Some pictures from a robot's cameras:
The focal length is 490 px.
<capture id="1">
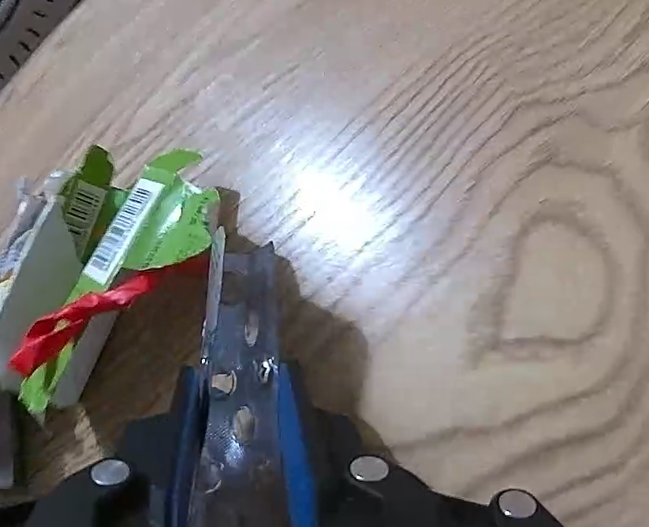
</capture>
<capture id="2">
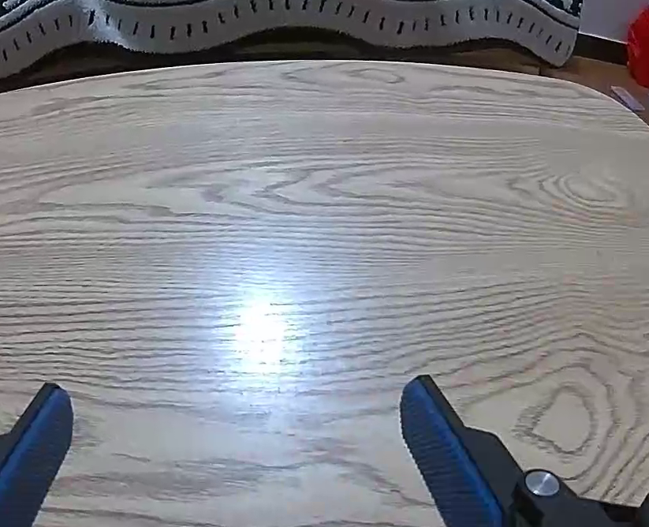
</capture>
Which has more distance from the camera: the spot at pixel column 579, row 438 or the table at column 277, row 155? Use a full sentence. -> Seen from the camera, of the table at column 277, row 155 and the spot at pixel column 579, row 438 the further one is the table at column 277, row 155.
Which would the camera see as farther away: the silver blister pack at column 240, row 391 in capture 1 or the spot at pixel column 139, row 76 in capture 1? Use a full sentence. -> Between the silver blister pack at column 240, row 391 in capture 1 and the spot at pixel column 139, row 76 in capture 1, the more distant from the lens is the spot at pixel column 139, row 76 in capture 1.
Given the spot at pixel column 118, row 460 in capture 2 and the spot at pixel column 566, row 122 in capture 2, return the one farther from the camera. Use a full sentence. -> In terms of distance to the camera, between the spot at pixel column 118, row 460 in capture 2 and the spot at pixel column 566, row 122 in capture 2 the larger belongs to the spot at pixel column 566, row 122 in capture 2.
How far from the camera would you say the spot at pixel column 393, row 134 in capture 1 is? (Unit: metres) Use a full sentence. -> Relative to the camera, the spot at pixel column 393, row 134 in capture 1 sits at a depth of 0.169 metres.
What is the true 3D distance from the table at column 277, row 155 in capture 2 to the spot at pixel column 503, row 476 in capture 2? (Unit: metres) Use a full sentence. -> Going straight from the table at column 277, row 155 in capture 2 to the spot at pixel column 503, row 476 in capture 2 covers 0.301 metres.
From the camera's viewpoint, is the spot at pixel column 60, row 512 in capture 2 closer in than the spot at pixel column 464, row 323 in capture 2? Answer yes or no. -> yes
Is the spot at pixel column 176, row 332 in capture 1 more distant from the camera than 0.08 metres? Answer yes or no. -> yes
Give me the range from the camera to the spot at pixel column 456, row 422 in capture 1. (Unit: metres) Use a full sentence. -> The camera is separated from the spot at pixel column 456, row 422 in capture 1 by 0.130 metres.
